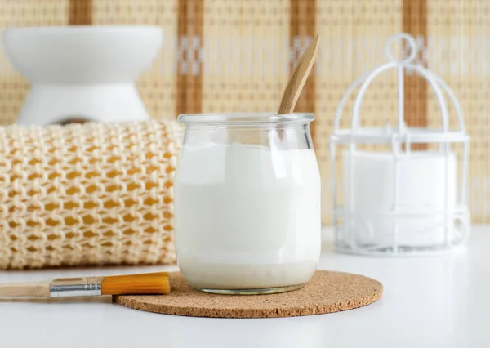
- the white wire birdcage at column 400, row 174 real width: 3 in.
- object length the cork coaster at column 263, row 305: 4 in.
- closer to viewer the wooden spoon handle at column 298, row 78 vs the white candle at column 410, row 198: The wooden spoon handle.
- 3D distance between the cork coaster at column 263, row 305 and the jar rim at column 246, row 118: 3 in.
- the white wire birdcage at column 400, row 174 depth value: 27 in.
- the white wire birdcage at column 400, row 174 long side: 5 in.
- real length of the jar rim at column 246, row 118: 2 in.
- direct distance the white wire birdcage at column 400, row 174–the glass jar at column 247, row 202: 7 in.
